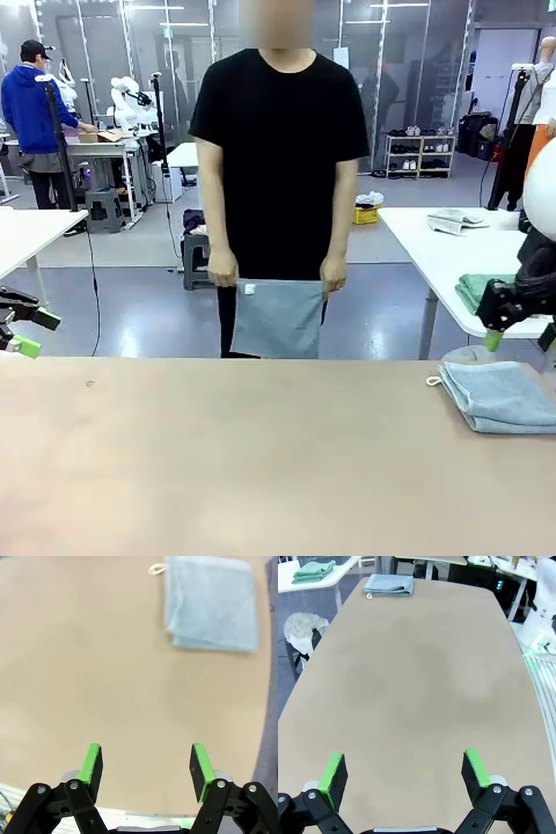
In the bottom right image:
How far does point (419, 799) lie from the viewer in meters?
0.322

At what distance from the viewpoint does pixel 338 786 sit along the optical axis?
0.351ft

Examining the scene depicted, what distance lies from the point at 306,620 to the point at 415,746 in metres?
1.313

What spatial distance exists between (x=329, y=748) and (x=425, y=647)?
354mm

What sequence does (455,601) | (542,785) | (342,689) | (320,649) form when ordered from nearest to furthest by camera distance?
(542,785) < (342,689) < (320,649) < (455,601)

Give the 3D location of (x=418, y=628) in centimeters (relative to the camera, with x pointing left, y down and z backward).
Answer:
(-0.7, -19.8, -60.7)

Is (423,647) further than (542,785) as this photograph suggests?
Yes

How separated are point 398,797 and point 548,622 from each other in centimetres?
84.8

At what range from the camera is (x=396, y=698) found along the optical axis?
1.459 feet

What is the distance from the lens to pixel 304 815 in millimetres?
79

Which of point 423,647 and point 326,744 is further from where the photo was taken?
point 423,647

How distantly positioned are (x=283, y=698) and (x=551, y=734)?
1.752 m

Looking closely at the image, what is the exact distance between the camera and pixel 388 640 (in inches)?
22.16

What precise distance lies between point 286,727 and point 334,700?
0.402 ft

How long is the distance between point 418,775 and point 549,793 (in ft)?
0.896

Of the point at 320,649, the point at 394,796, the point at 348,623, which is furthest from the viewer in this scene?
the point at 348,623

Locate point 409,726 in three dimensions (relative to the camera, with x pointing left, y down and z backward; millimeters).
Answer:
(14, 60, -407)

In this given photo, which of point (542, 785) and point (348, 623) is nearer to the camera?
point (542, 785)

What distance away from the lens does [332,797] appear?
0.094 metres

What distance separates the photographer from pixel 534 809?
2.94 inches

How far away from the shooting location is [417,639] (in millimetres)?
574

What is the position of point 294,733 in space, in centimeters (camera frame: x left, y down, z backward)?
(24.6, 7.6, -37.1)

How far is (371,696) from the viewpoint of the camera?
1.455ft
